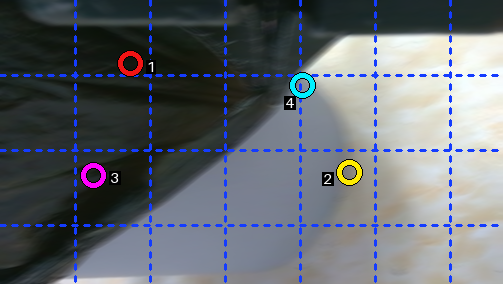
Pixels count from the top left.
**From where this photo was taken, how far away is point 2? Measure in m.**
0.281

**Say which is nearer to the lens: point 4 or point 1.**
point 1

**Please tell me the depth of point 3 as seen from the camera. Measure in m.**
0.145

